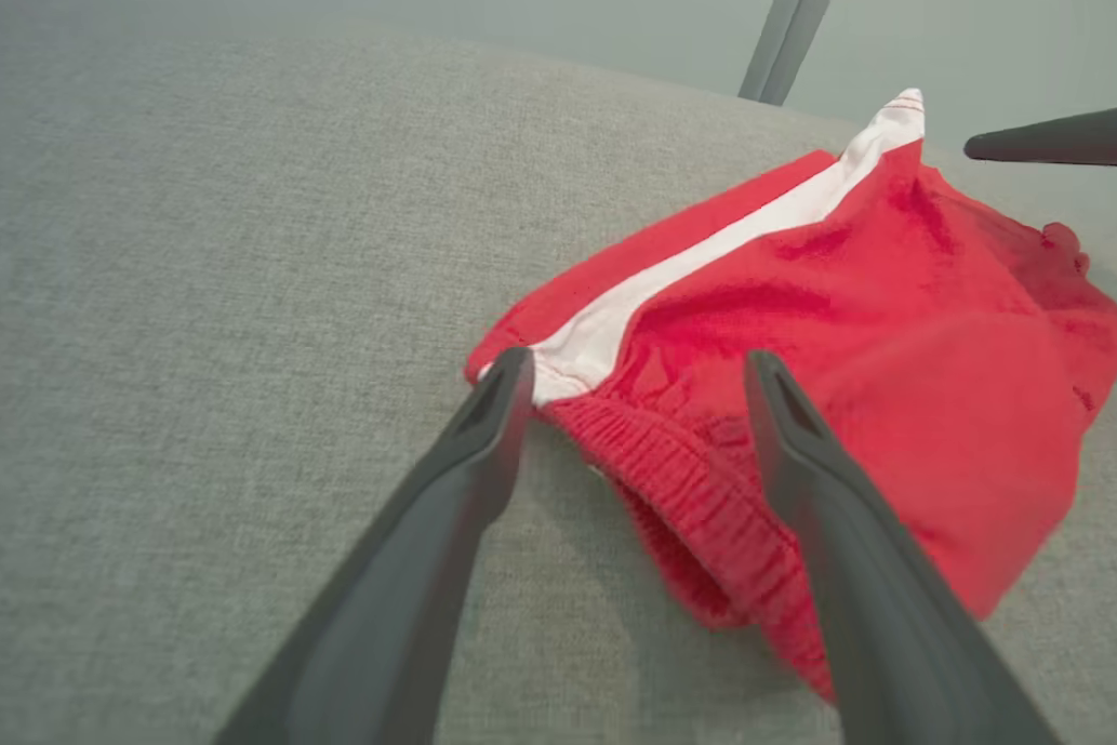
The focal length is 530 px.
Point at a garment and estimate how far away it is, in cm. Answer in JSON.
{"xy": [928, 310], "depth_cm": 21.6}
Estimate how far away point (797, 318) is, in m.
0.20
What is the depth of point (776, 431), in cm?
8.5
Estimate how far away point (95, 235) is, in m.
0.16
